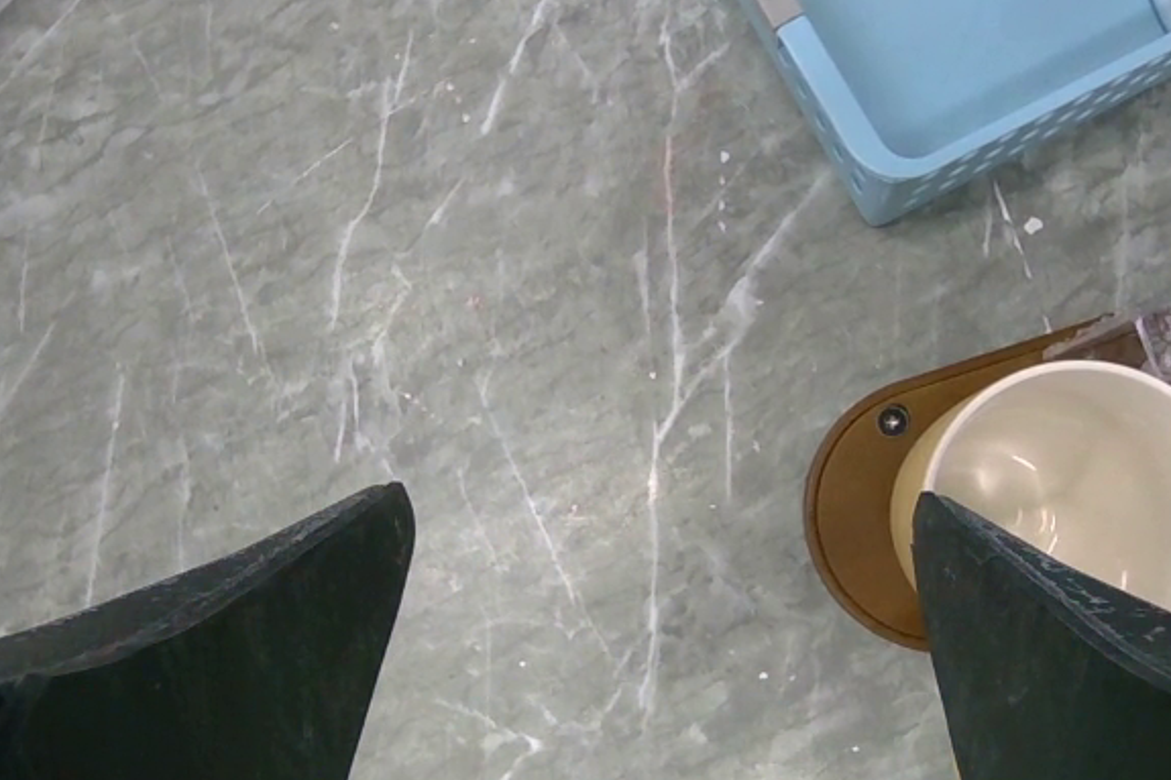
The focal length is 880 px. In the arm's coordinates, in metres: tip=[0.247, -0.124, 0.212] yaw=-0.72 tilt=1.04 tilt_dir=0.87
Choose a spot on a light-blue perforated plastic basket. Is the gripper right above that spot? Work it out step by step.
Light-blue perforated plastic basket: at (958, 27)
Spot straight below the gripper: (696, 528)
Error right in the picture: about 0.108 m
Error up in the picture: about 0.205 m
Picture right, in the arm's axes = (cos(yaw), sin(yaw)) = (cos(-0.72), sin(-0.72)) = (0.752, -0.659)
Picture up, in the arm's axes = (-sin(yaw), cos(yaw)) = (0.659, 0.752)
Move = error right * picture right + error up * picture up = 0.108 * (0.752, -0.659) + 0.205 * (0.659, 0.752) = (0.216, 0.083) m
Target = tip + move = (0.247, -0.124) + (0.216, 0.083) = (0.463, -0.041) m
Length of the move = sqrt(0.216^2 + 0.083^2) = 0.231 m
Lined up (within 0.02 m)? 0.231 >= 0.02, so no
